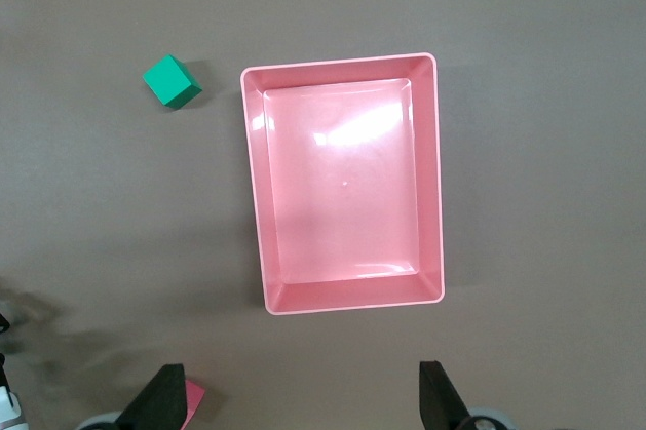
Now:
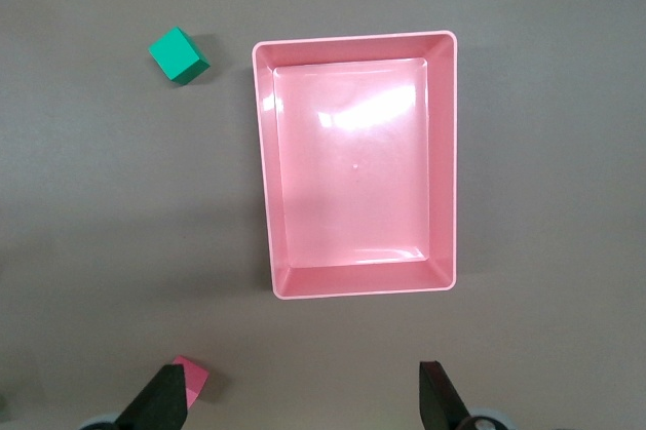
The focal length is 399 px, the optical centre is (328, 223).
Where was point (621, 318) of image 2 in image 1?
[613, 327]
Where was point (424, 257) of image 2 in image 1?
[415, 270]
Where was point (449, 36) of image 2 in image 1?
[428, 58]
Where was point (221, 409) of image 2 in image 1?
[217, 427]
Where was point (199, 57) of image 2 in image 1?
[191, 83]
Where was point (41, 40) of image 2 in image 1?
[41, 70]
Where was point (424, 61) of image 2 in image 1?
[408, 81]
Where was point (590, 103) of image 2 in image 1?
[570, 117]
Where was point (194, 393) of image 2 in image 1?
[190, 411]
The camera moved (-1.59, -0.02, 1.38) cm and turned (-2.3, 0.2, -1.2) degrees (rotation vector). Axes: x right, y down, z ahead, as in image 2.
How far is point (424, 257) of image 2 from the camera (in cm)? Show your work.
Match in image 1: (415, 270)
Lens distortion: small
With the camera's turn undone = (415, 270) rotated by (2.3, -0.2, 1.2) degrees = (412, 256)
Parallax in x = 412 − 424 = -12 px
Pixels from centre = 412 − 328 = 84 px
Depth = (focal length × move right − pixels from centre × move ahead) / parallax = (399 × (-1.59) − 84 × 1.38) / (-12) = (-634.41 − 115.92) / (-12) = -750.33 / (-12) = 62.5 cm
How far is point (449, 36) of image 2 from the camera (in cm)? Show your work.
Match in image 1: (428, 58)
Lens distortion: small
With the camera's turn undone = (428, 58) rotated by (2.3, -0.2, 1.2) degrees = (432, 41)
Parallax in x = 432 − 449 = -17 px
Pixels from centre = 432 − 328 = 104 px
Depth = (focal length × move right − pixels from centre × move ahead) / parallax = (399 × (-1.59) − 104 × 1.38) / (-17) = (-634.41 − 143.52) / (-17) = -777.93 / (-17) = 45.8 cm
